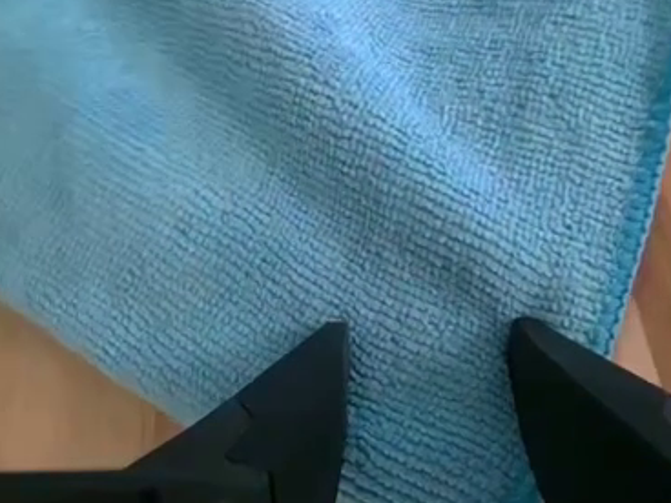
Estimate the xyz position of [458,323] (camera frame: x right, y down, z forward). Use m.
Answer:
(0.023, 0.013, 0.107)

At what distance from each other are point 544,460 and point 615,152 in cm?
6.3

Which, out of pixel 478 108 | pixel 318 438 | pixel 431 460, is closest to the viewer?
pixel 318 438

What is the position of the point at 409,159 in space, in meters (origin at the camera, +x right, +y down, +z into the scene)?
(0.015, -0.018, 0.116)

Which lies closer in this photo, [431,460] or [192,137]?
[431,460]

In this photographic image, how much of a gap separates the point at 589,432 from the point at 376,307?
0.047 m

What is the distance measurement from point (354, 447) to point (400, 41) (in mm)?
89

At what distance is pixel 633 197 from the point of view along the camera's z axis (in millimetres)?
109

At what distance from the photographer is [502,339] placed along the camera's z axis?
4.14 inches

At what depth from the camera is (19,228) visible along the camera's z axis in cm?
12.8

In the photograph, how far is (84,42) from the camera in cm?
14.1

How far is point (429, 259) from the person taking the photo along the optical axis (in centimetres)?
11.1

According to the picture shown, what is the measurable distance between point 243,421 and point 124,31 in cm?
10.9

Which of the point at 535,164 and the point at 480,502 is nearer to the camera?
the point at 480,502

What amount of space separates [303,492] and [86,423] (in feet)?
0.201

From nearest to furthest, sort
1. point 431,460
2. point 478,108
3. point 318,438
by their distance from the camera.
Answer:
point 318,438, point 431,460, point 478,108

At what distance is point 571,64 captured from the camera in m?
0.124

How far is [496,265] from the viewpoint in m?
0.108

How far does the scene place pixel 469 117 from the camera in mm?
124

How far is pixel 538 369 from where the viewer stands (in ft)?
0.290

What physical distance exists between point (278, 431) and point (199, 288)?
5.5cm

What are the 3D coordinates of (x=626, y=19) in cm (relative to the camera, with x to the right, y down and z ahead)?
(6.5, -5.2, 12.5)
